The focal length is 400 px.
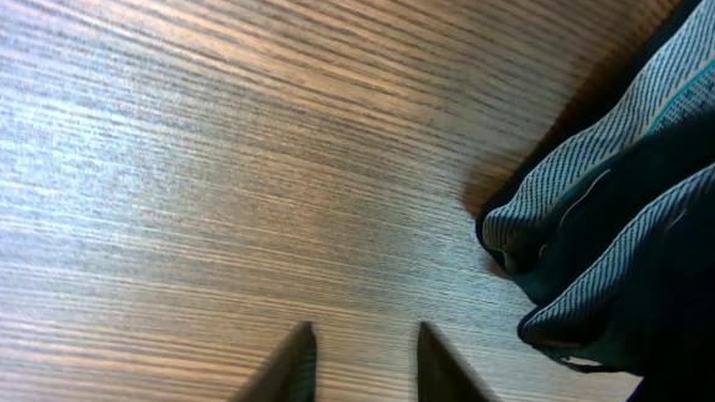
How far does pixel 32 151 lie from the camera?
0.117 m

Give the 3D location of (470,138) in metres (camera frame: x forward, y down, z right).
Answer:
(0.129, -0.020, 0.037)

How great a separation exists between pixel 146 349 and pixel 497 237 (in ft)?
0.509

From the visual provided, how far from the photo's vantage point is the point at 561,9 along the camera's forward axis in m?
0.108

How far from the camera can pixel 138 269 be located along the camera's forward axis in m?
0.148

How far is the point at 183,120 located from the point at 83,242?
0.061 m

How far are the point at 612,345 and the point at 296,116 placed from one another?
0.143 meters

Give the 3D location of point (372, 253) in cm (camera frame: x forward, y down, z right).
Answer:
(15.4, 2.0, 0.6)

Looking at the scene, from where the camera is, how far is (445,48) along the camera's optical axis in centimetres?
11.1

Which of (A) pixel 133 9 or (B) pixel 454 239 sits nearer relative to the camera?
(A) pixel 133 9

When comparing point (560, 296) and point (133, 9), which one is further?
point (560, 296)

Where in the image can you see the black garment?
[665, 223]

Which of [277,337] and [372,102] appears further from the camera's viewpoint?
[277,337]

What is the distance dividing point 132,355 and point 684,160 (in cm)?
23.1

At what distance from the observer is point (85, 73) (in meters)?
0.106

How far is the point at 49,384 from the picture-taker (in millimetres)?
181

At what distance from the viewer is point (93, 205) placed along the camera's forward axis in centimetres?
13.0

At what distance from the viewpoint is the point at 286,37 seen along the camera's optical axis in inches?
4.17
